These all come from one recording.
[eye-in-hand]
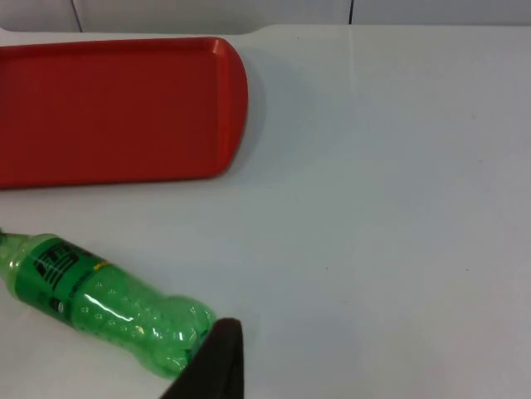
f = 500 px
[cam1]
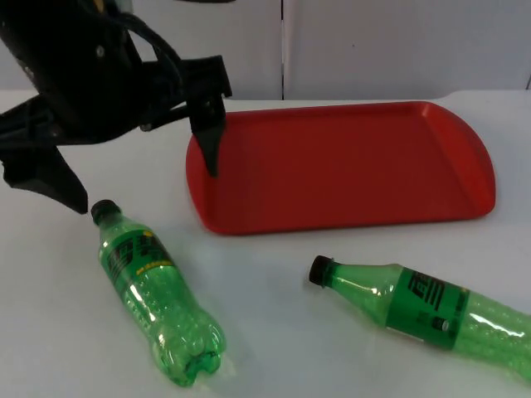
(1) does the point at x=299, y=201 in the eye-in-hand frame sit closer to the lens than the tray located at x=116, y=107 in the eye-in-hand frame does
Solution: yes
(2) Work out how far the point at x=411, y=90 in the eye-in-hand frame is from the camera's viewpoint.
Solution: 0.626 metres
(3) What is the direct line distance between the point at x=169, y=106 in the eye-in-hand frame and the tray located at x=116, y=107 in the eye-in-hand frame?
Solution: 0.064 metres
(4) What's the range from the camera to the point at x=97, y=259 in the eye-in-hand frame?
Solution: 0.415 metres
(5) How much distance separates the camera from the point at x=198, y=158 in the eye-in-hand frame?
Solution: 0.555 metres
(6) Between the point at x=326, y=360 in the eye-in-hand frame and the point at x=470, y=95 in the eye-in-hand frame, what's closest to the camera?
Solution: the point at x=326, y=360 in the eye-in-hand frame
